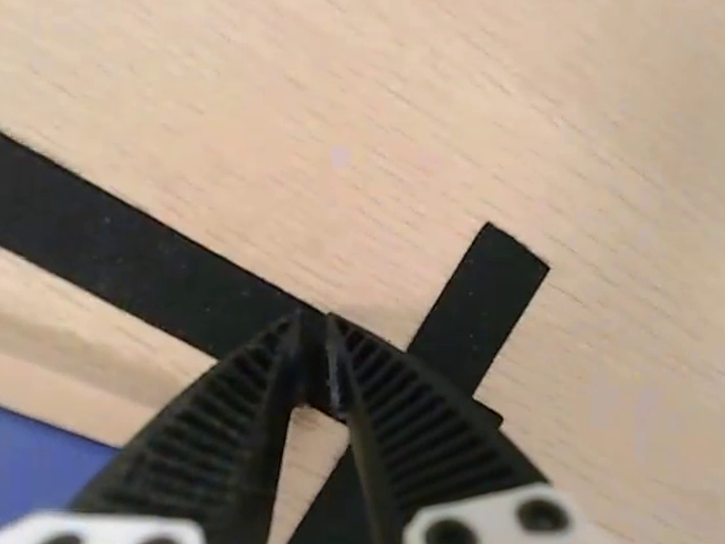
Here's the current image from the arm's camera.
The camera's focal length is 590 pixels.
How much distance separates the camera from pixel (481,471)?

8.6 centimetres

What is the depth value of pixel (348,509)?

13.0 centimetres

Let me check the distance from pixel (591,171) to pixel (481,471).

7.2 centimetres

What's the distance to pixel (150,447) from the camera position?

9.1 centimetres

